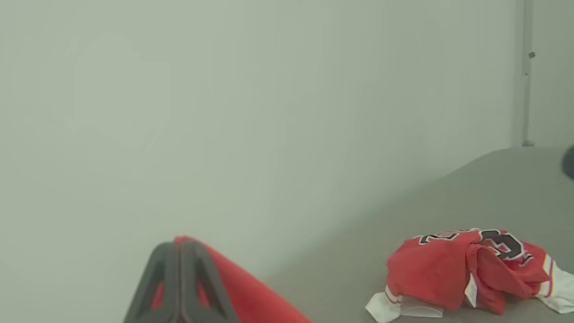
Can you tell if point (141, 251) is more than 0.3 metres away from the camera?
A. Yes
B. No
A. Yes
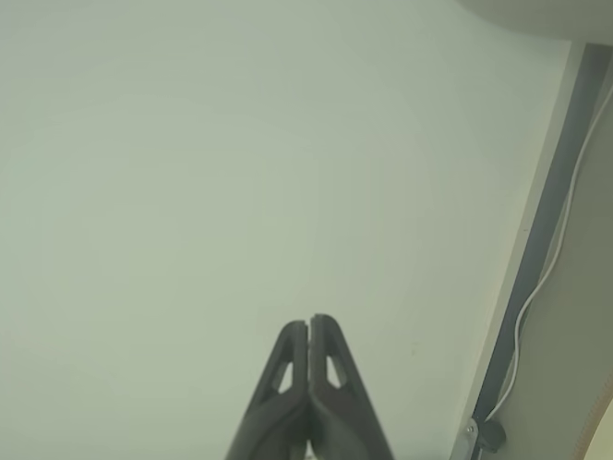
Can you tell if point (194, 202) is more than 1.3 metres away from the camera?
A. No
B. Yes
A. No
